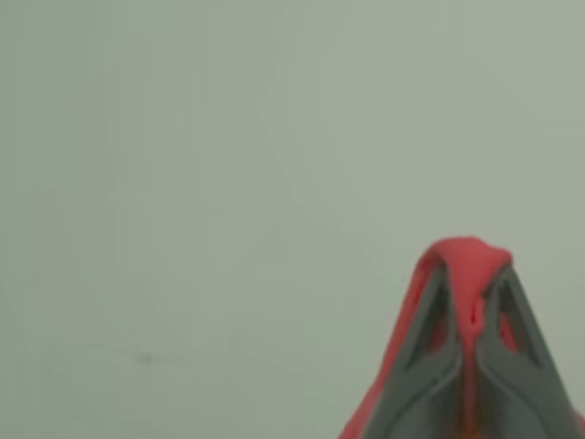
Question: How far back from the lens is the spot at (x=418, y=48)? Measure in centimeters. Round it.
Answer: 48 centimeters.

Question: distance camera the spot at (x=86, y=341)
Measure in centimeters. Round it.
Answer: 49 centimeters.

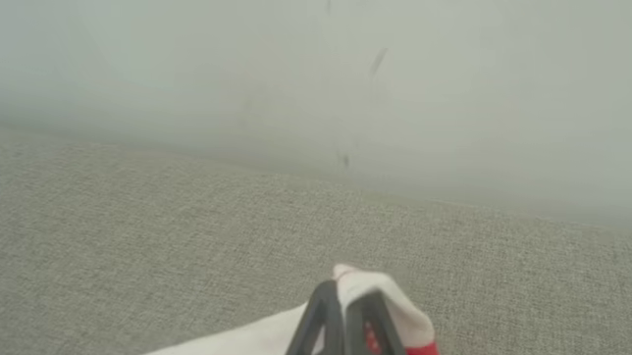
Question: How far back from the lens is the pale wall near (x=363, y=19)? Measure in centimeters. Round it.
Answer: 35 centimeters.

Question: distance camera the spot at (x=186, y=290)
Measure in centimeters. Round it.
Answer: 20 centimeters.

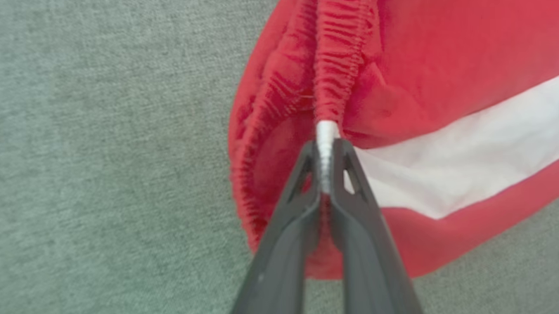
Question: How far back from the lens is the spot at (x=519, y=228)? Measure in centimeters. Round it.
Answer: 14 centimeters.

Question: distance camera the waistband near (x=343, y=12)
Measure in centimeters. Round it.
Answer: 11 centimeters.

